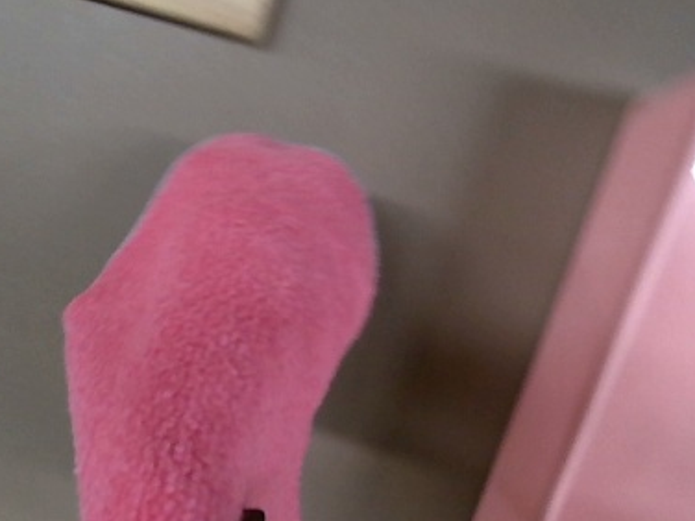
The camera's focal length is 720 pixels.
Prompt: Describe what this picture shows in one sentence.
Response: A fuzzy bright pink fabric item is seen close up over a plain grey surface, with part of a smooth pale pink object on the right and the corner of a light wood-coloured item at the top.

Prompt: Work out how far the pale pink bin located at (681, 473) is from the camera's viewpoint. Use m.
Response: Around 0.364 m.

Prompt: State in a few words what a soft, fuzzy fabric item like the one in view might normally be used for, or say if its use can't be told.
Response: Can't be told for certain; perhaps wiping or wearing

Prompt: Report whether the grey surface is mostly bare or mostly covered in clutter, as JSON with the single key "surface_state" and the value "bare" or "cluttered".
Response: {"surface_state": "bare"}

